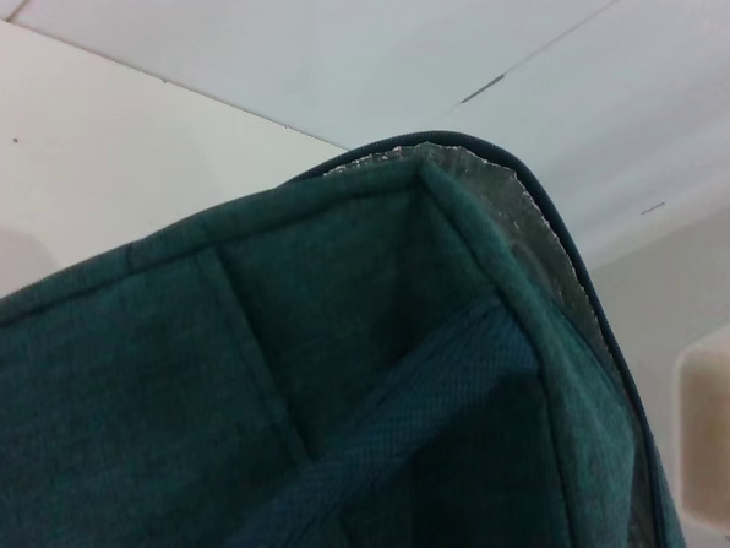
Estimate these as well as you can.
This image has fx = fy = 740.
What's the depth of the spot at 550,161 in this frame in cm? Approx. 86.0 cm.
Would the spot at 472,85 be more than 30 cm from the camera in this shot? Yes.
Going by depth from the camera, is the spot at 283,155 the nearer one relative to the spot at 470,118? Yes.
